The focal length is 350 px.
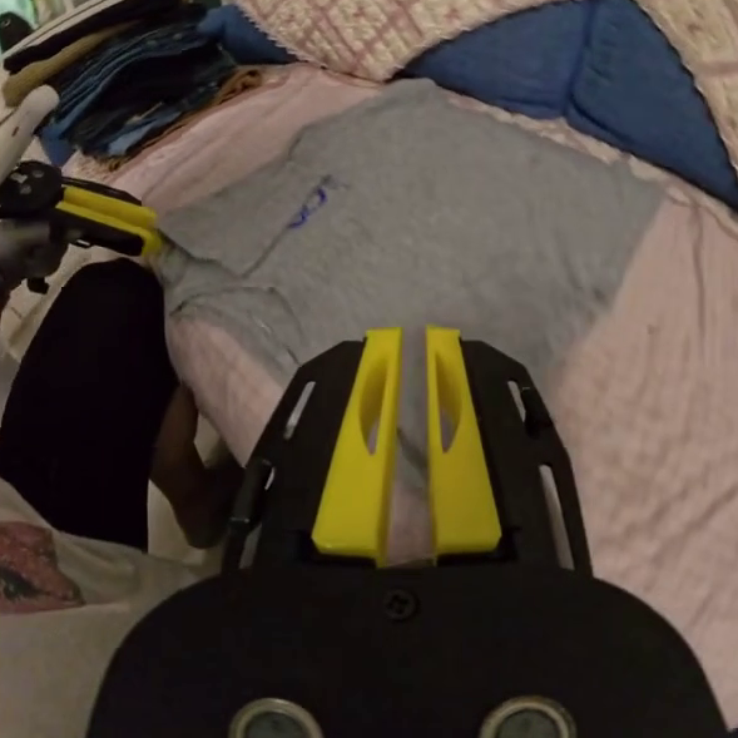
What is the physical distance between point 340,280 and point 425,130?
1.175 feet

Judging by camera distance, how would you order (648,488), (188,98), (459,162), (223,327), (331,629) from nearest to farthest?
1. (331,629)
2. (648,488)
3. (223,327)
4. (459,162)
5. (188,98)

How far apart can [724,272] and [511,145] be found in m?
0.399

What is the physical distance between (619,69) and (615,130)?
0.400 ft

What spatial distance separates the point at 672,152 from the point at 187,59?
1086 mm

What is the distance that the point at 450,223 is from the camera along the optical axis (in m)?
0.404

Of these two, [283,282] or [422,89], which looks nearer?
[283,282]

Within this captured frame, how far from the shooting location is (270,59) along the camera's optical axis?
79.7 centimetres

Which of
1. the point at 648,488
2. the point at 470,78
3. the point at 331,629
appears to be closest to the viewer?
the point at 331,629

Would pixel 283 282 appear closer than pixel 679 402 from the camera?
No

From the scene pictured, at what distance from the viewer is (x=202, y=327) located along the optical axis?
0.399m

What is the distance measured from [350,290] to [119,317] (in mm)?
295

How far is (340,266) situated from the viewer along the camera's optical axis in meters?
0.394

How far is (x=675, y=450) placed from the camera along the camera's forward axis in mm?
246

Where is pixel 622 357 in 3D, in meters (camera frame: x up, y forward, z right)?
(0.007, 0.299, 0.258)

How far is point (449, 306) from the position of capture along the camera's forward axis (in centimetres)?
34.7

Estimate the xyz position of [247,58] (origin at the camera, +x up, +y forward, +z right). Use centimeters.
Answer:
(98.2, 84.0, -44.7)

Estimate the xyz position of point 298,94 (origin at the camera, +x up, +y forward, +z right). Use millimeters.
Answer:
(625, 660, -189)

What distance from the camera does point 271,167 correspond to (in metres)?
0.506

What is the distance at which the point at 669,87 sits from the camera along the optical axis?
0.310 metres

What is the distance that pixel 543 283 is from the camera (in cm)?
34.7

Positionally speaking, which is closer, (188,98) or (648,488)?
(648,488)

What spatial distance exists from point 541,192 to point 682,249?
22.8 cm
